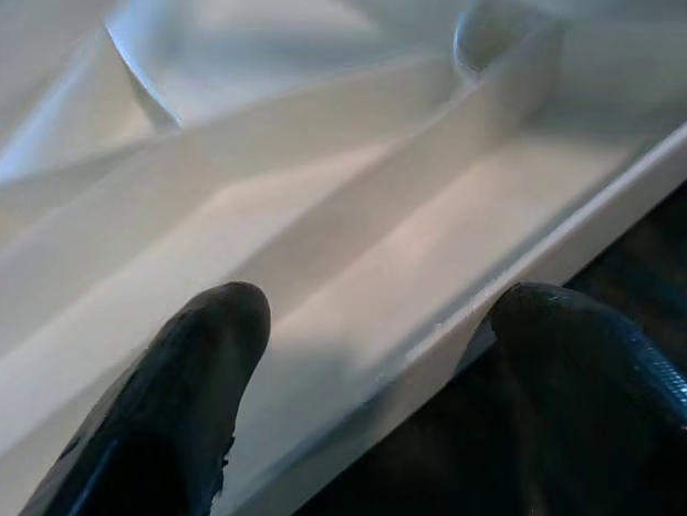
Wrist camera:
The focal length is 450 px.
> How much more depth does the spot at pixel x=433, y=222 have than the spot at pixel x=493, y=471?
2.6 centimetres.
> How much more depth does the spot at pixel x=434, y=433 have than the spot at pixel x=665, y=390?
5.0 centimetres.
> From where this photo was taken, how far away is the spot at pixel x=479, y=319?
9.9 centimetres.
